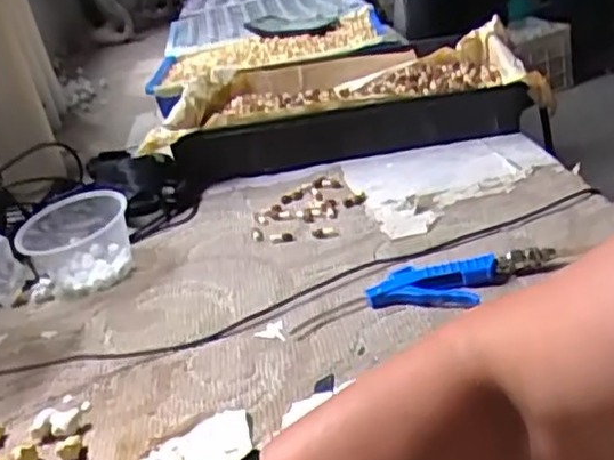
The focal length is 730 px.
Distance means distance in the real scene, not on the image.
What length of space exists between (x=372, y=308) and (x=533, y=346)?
1.667ft

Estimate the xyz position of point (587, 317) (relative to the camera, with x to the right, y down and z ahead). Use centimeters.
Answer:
(10.0, 3.1, 25.8)

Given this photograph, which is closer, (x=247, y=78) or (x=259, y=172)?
(x=259, y=172)

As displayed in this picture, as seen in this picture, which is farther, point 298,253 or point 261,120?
point 261,120

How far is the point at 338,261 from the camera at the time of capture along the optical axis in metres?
0.899

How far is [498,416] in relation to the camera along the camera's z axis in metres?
0.295

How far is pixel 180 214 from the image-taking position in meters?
1.148

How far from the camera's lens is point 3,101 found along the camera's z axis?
4.520 ft

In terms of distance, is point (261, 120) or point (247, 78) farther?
point (247, 78)

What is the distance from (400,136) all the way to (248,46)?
83.4 cm

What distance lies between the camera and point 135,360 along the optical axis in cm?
78.9

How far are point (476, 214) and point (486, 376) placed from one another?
2.130ft

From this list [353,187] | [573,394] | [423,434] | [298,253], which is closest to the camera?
[573,394]

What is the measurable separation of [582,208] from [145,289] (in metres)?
0.555

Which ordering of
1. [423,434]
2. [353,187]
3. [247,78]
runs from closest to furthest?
[423,434]
[353,187]
[247,78]

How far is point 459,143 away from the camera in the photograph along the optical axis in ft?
3.772

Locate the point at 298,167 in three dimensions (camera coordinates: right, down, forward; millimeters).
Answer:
(-14, -105, 1229)

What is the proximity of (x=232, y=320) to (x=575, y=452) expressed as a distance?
585 mm

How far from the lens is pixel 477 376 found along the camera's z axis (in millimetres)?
297

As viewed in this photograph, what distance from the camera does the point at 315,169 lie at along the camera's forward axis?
1197 millimetres

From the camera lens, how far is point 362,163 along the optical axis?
3.866 feet

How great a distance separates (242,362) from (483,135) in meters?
0.610

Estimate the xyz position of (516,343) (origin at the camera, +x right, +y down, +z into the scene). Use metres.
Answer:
(0.083, 0.045, 0.287)
